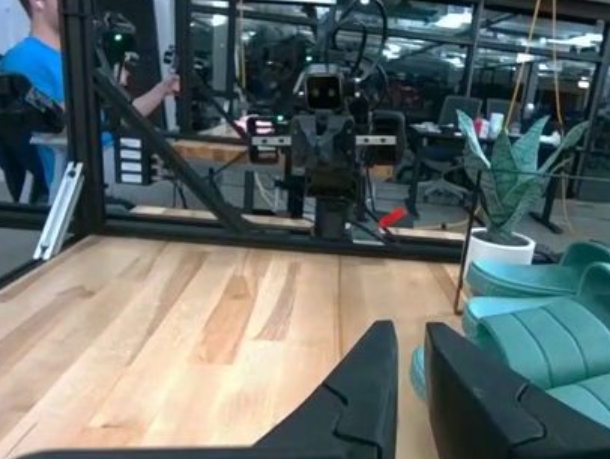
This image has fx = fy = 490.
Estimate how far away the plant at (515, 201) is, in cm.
66.0
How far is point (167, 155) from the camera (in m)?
0.694
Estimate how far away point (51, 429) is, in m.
0.340
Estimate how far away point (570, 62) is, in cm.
485.1
